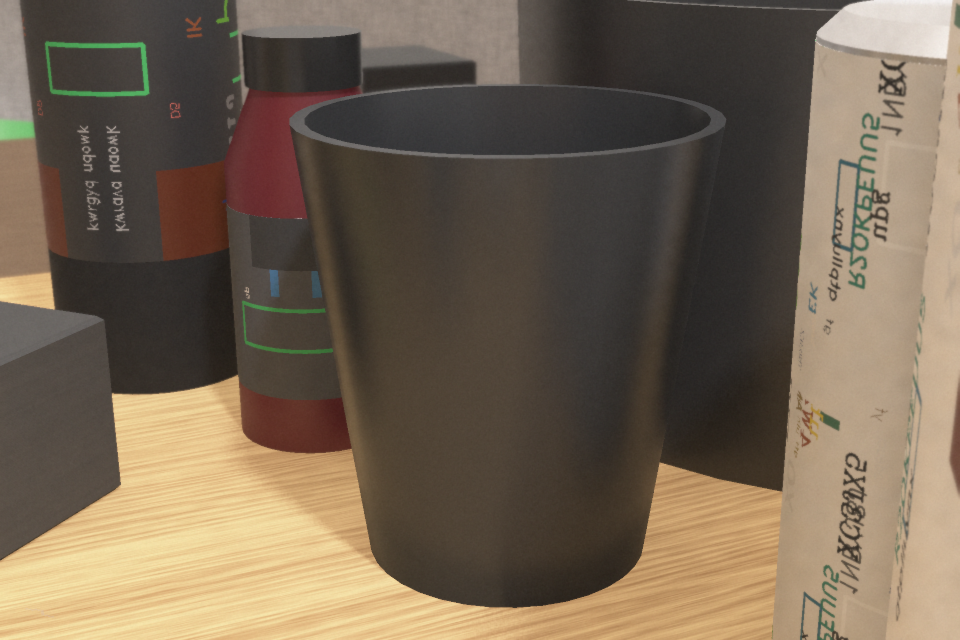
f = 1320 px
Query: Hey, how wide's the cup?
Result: I'd estimate 2.8 inches.
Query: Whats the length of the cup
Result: close to 4.7 inches
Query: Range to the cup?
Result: 9.5 inches.
